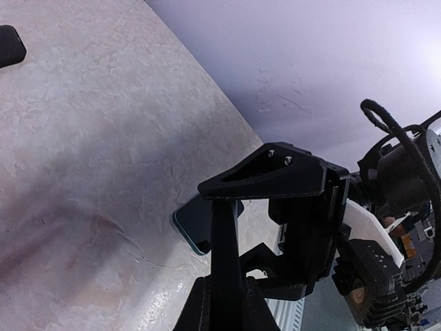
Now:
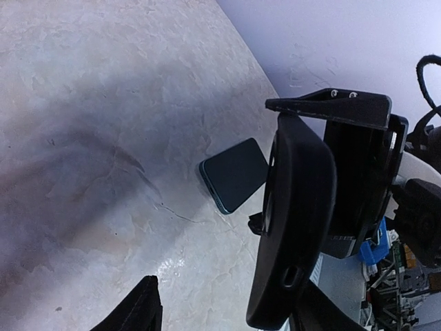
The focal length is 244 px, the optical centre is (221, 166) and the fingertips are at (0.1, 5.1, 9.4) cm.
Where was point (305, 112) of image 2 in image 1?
[234, 196]
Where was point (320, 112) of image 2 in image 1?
[249, 194]
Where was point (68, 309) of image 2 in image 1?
out of view
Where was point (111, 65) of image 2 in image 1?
[81, 138]
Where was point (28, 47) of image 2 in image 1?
[5, 135]
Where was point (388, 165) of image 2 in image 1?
[331, 217]
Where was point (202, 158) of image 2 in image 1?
[175, 208]
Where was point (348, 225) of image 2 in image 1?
[300, 271]
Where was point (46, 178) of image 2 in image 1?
[42, 253]
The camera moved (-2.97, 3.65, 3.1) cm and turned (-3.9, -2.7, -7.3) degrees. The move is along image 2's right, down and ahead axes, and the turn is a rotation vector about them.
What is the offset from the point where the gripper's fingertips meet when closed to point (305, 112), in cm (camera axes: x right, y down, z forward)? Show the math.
In image 1: (234, 196)
Lens distortion: small
With the camera's turn undone = (234, 196) rotated by (3.9, 2.7, 7.3) degrees = (243, 181)
Parallax in y = 181 − 112 = 69 px
Pixels from centre = 181 − 166 = 15 px
Depth = (focal length × move down − pixels from centre × move ahead) / parallax = (244 × 3.65 − 15 × 3.1) / 69 = (890.6 − 46.5) / 69 = 844.1 / 69 = 12.2 cm
Right of the camera ≈ 4.5 cm
Down from the camera ≈ -2.9 cm
Offset = (right, down, depth) − fingertips = (4.5, -2.9, 12.2) − (0.1, 5.1, 9.4) = (4.4, -8.0, 2.8) cm
Would closing now pinch that exact spot? no
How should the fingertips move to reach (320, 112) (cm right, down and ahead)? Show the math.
In image 1: (249, 194)
Lens distortion: small
With the camera's turn undone = (249, 194) rotated by (3.9, 2.7, 7.3) degrees = (258, 181)
Parallax in y = 181 − 112 = 69 px
Pixels from centre = 181 − 166 = 15 px
Depth = (focal length × move down − pixels from centre × move ahead) / parallax = (244 × 3.65 − 15 × 3.1) / 69 = (890.6 − 46.5) / 69 = 844.1 / 69 = 12.2 cm
Right of the camera ≈ 5.3 cm
Down from the camera ≈ -2.9 cm
Offset = (right, down, depth) − fingertips = (5.3, -2.9, 12.2) − (0.1, 5.1, 9.4) = (5.2, -8.0, 2.8) cm
Would closing now pinch that exact spot? no
